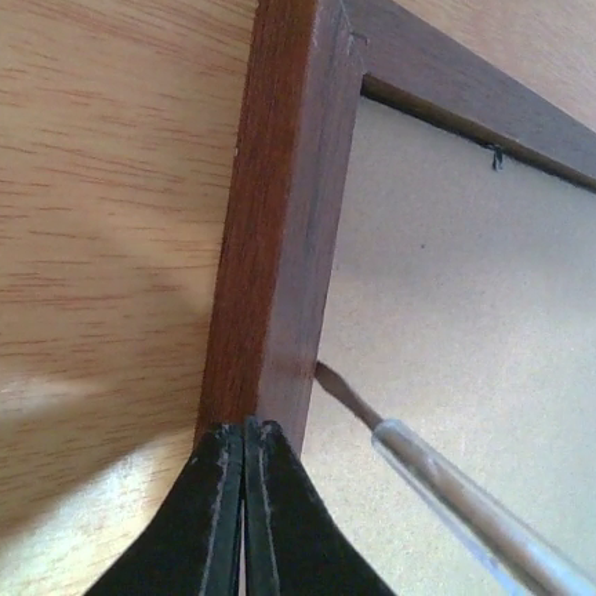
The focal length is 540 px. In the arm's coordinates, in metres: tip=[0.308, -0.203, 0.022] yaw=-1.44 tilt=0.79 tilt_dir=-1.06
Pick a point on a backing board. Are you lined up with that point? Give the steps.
Backing board: at (493, 320)
Going straight down, the gripper lands at: (195, 423)
Gap right in the image ~ 0.102 m
Gap up in the image ~ 0.004 m
Image right, in the arm's axes = (cos(yaw), sin(yaw)) = (cos(-1.44), sin(-1.44)) = (0.130, -0.991)
Image up, in the arm's axes = (-sin(yaw), cos(yaw)) = (0.991, 0.130)
Move = gap right * image right + gap up * image up = 0.102 * (0.130, -0.991) + 0.004 * (0.991, 0.130) = (0.017, -0.101) m
New position = tip + move = (0.308, -0.203) + (0.017, -0.101) = (0.325, -0.304) m
Length of the move = sqrt(0.017**2 + (-0.101)**2) = 0.102 m
Lined up (within 0.02 m)? 0.102 >= 0.02, so no
